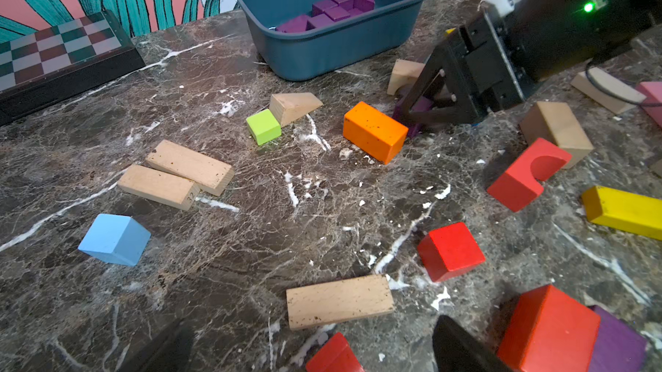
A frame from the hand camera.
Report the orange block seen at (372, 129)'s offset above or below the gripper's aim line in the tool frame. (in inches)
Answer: The gripper should go 1.0 inches up.
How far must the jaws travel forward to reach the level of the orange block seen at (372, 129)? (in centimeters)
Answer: Approximately 17.9 centimeters.
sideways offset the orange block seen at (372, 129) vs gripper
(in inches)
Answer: Just about 2.4 inches right.
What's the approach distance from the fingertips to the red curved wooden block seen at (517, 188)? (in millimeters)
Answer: Close to 124 millimeters.
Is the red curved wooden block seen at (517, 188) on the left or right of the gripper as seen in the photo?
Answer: Easy: right.
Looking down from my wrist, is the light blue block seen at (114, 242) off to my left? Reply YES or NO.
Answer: YES
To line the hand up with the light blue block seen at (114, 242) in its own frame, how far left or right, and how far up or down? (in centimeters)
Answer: Shift 15.0 centimeters left and 3.2 centimeters down.
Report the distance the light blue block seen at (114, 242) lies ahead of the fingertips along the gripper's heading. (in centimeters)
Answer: Roughly 9.0 centimeters ahead of the tips.
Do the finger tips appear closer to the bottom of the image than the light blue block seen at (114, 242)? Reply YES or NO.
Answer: YES.
